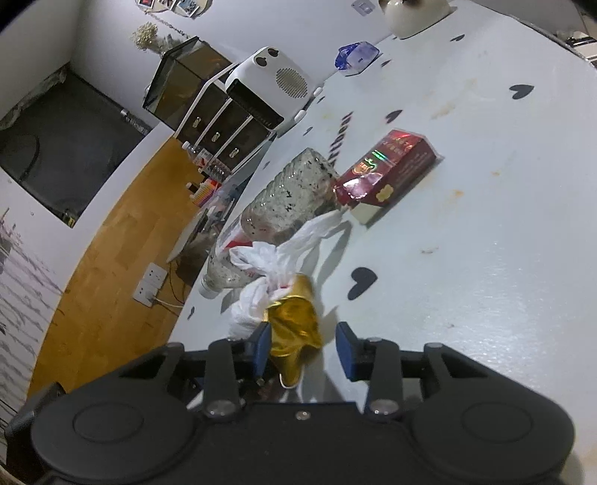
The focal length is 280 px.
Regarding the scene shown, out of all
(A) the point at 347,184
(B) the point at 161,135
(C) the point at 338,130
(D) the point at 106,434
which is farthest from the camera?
(B) the point at 161,135

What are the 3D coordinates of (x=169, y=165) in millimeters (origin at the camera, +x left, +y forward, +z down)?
(635, 1144, -437)

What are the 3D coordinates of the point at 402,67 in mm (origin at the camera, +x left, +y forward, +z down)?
(-171, 383, -337)

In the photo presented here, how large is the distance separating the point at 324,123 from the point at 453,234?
429mm

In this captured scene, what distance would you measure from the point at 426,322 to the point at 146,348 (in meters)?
1.104

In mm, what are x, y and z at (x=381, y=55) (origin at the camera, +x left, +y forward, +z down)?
(-186, 526, -496)

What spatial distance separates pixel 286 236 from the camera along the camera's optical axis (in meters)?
0.280

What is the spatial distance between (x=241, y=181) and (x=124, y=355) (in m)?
0.813

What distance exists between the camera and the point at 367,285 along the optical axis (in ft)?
0.631

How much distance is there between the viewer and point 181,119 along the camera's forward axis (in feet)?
2.880

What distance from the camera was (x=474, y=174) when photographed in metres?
0.164

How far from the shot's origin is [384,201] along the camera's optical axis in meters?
0.218

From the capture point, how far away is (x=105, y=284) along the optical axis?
2.885 ft

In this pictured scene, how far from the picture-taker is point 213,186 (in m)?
1.075

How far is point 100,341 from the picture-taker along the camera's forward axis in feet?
2.686

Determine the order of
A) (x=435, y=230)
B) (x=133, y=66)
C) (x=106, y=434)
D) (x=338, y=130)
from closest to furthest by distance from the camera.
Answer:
1. (x=106, y=434)
2. (x=435, y=230)
3. (x=338, y=130)
4. (x=133, y=66)

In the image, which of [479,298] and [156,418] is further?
[479,298]

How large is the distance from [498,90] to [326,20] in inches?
29.40

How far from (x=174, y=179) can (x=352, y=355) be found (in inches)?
50.81

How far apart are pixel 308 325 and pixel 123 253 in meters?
1.081

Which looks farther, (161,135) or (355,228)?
(161,135)

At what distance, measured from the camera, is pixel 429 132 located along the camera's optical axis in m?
0.231

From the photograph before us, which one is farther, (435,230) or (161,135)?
(161,135)
